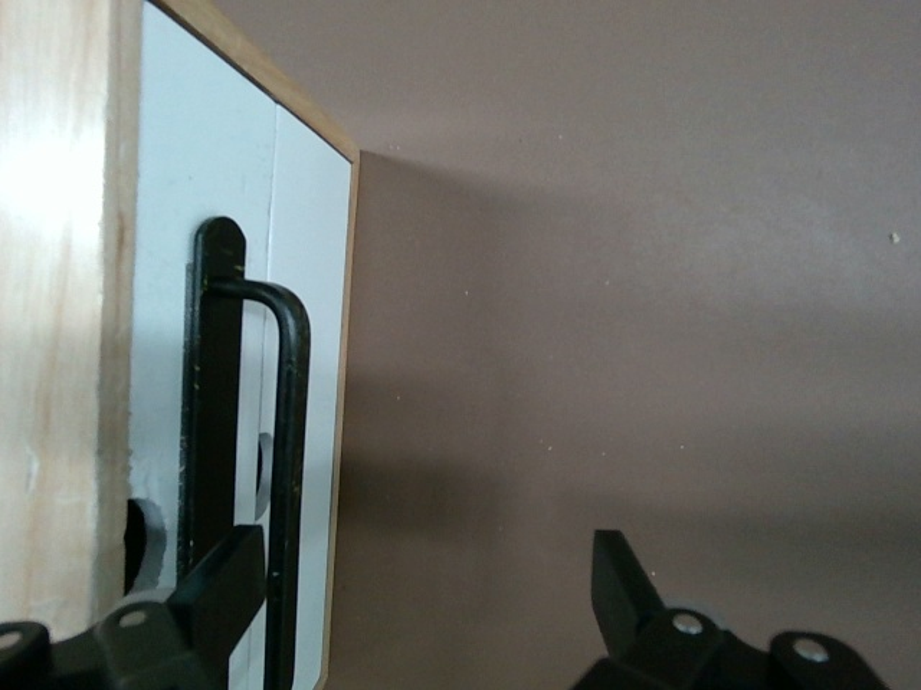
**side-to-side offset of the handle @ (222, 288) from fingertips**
left 2.7 in

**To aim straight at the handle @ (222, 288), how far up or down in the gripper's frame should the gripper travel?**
up 3.2 in

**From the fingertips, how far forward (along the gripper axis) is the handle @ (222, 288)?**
0.9 in

